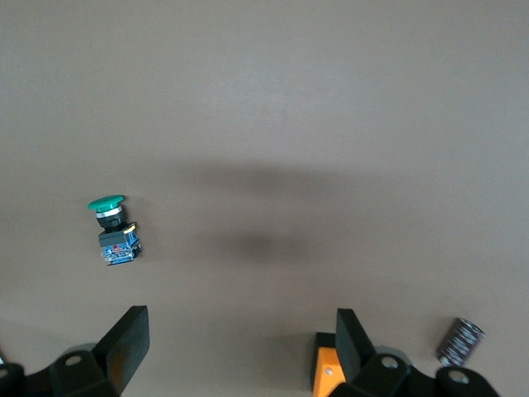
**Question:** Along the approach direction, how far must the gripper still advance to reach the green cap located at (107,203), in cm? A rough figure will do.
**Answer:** about 20 centimetres

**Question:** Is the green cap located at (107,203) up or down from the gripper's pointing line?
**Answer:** up

